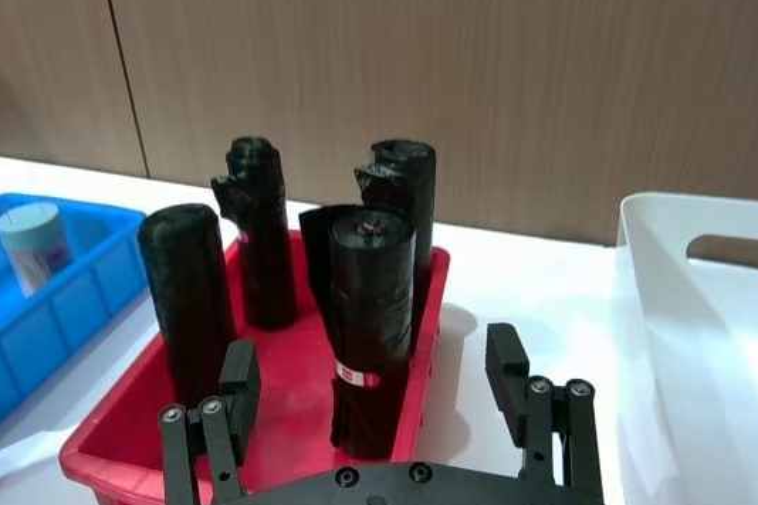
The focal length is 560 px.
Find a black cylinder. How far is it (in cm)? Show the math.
Pixel: (180, 244)
Opposite edges: (157, 310), (229, 299)
Size in pixels = √((229 − 157)² + (310 − 299)²) = 73 px
Actual size ≈ 4.1 cm
Distance = focal length × actual size ÷ size in pixels = 560 × 4.1 ÷ 73 = 31.5 cm
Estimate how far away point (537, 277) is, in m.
0.53
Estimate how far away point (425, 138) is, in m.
0.59
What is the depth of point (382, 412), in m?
0.33
